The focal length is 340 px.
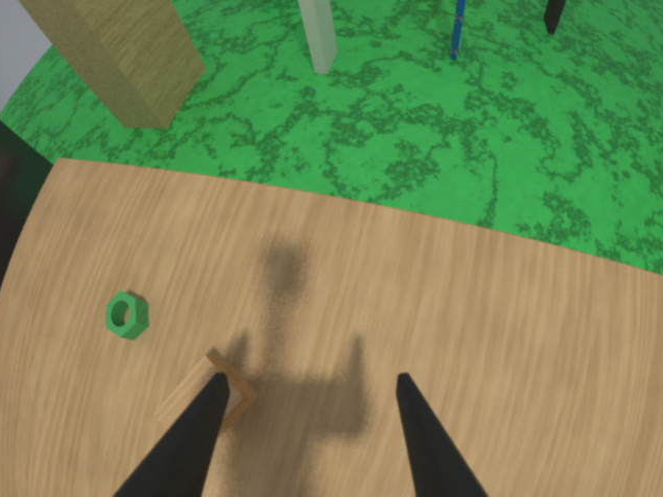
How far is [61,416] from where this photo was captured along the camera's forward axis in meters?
0.252

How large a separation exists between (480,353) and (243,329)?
187 millimetres

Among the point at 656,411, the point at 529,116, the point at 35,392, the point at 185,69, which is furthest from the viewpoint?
the point at 185,69

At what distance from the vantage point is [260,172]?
1400mm

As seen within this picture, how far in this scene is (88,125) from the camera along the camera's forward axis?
178.5 centimetres

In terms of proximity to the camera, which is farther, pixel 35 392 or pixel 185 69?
pixel 185 69

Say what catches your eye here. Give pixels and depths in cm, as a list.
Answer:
- nut [119, 312]: 27.6 cm
- block [196, 381]: 22.1 cm

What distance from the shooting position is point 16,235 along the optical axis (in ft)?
1.364

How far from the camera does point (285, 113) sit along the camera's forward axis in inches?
59.36

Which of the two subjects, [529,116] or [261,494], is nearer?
[261,494]

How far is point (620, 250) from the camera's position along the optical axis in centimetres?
105.8

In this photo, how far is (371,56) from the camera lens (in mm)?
1591

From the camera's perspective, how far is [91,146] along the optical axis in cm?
169.1

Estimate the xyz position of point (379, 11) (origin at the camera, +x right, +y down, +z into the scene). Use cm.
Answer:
(30.0, -148.5, 175.6)

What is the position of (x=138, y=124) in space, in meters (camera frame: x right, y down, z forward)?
(-1.093, -0.699, 1.617)

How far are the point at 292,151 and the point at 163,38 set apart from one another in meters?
0.945

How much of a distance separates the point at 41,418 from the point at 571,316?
0.550 metres

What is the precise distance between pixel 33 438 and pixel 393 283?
0.447m
